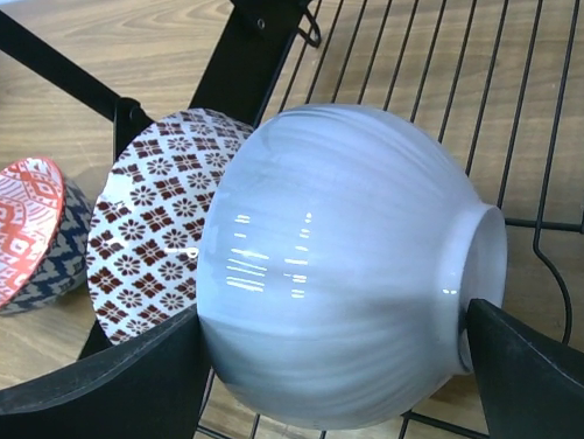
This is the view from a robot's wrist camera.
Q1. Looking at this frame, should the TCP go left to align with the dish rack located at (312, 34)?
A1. Yes

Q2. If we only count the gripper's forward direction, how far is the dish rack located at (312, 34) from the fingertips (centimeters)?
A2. 24.4

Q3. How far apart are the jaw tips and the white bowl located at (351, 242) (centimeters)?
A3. 3.9

